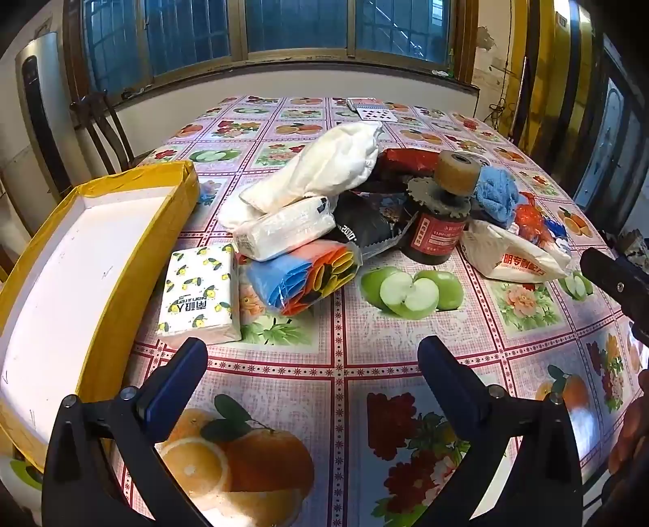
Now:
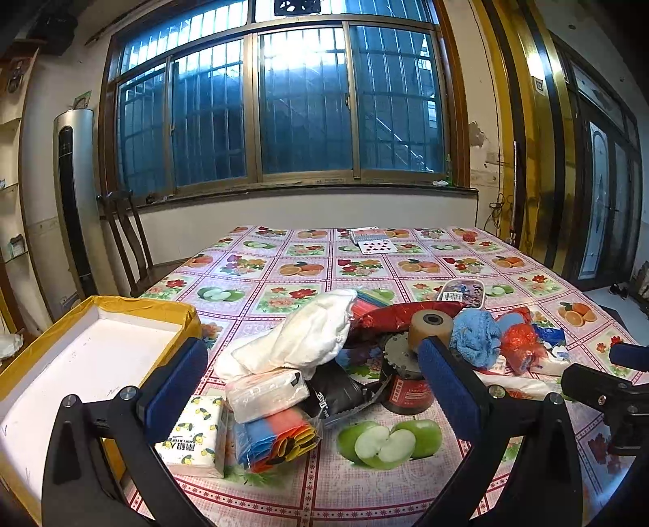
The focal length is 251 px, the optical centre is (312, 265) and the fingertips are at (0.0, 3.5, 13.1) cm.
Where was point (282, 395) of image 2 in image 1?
[307, 223]
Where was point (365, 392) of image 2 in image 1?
[392, 227]
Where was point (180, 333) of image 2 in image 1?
[178, 186]
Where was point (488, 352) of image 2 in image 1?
[507, 209]
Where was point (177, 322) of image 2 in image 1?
[173, 182]
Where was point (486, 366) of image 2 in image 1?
[506, 224]
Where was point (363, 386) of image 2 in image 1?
[390, 220]
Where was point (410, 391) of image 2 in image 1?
[435, 233]
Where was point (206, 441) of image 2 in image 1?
[220, 294]
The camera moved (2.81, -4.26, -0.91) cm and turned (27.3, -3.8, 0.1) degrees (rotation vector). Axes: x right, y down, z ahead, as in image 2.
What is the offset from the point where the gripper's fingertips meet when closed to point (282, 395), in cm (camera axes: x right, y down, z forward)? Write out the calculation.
In image 1: (307, 223)
Lens distortion: too large to triangulate
Depth by eye ≈ 15.5 cm
Right of the camera ≈ -2.1 cm
Down from the camera ≈ 8.9 cm
From the fingertips = (right, down, depth) - fingertips = (-2.1, 8.9, 15.5) - (0.0, 3.5, 13.1) = (-2.1, 5.4, 2.4) cm
Between the fingers? no
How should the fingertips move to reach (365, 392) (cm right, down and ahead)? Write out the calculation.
In image 1: (392, 227)
Lens distortion: large, but it has little effect on this depth
With the camera's turn undone = (392, 227) rotated by (-27.3, 3.8, -0.1) degrees = (415, 350)
Disparity in x = 415 - 365 = 50 px
Pixels from centre = 415 - 312 = 103 px
Depth = (focal length · move right - pixels from centre · move ahead) / disparity = (251 · 2.81 - 103 · (-0.91)) / 50 = (705.31 - (-93.73)) / 50 = 799.04 / 50 = 16.0 cm
Right of the camera ≈ 3.8 cm
Down from the camera ≈ 9.0 cm
From the fingertips = (right, down, depth) - fingertips = (3.8, 9.0, 16.0) - (0.0, 3.5, 13.1) = (3.8, 5.5, 2.9) cm
Between the fingers? no
